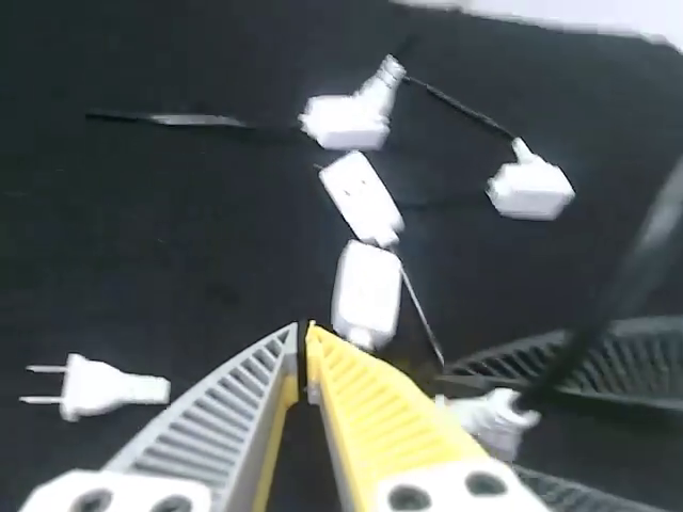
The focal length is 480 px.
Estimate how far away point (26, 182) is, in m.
0.25
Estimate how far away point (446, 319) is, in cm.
28.2
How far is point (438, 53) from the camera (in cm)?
44.1
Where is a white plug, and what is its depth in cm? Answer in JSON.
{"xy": [96, 388], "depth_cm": 19.8}
